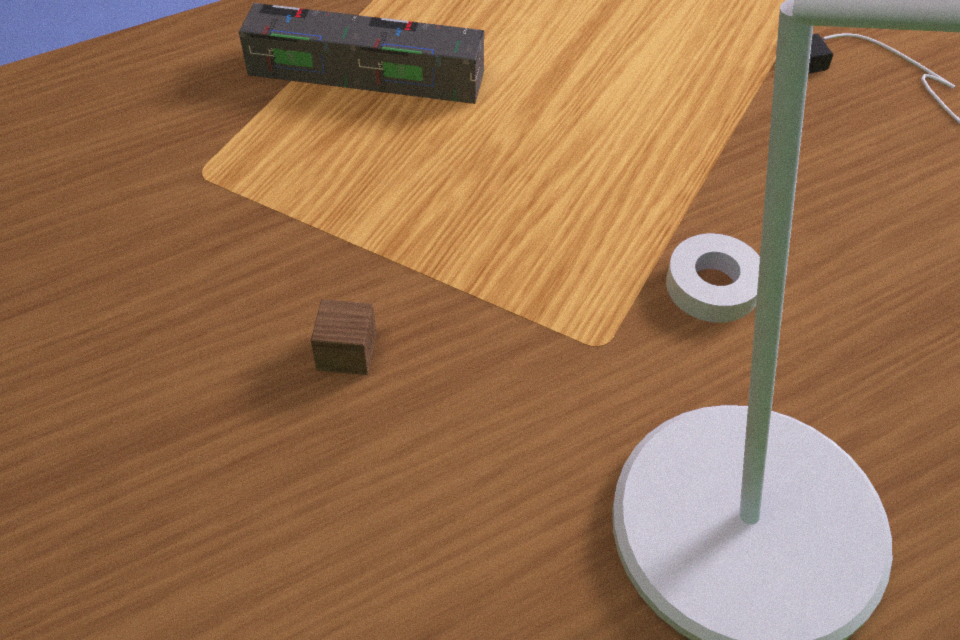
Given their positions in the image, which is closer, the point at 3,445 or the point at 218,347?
the point at 3,445

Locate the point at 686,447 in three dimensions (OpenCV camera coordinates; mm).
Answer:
(128, 79, 637)

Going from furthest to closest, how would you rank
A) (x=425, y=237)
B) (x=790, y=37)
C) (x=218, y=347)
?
(x=425, y=237)
(x=218, y=347)
(x=790, y=37)

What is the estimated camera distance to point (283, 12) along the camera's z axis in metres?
0.86

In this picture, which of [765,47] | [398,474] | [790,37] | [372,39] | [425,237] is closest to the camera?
[790,37]

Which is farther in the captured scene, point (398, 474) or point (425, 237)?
point (425, 237)

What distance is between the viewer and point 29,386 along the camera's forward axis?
681 millimetres

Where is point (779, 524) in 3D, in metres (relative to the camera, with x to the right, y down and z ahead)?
(0.176, 0.120, 0.605)

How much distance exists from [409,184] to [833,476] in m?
0.38

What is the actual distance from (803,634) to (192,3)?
1.81 m

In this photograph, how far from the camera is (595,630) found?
1.915 ft

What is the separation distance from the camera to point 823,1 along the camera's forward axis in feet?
1.15

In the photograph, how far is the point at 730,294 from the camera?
2.331ft

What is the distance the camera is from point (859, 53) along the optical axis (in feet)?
2.96

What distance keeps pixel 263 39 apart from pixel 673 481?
49.2cm

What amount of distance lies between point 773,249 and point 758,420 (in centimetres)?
12.3

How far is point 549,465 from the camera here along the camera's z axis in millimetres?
649

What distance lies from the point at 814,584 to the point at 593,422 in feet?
0.55

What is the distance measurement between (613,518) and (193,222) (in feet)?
1.26

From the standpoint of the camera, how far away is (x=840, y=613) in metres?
0.57

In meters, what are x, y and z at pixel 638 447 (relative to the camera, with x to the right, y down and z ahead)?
(0.099, 0.079, 0.640)

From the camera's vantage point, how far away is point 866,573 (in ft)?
1.93

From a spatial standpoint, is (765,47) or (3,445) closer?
(3,445)
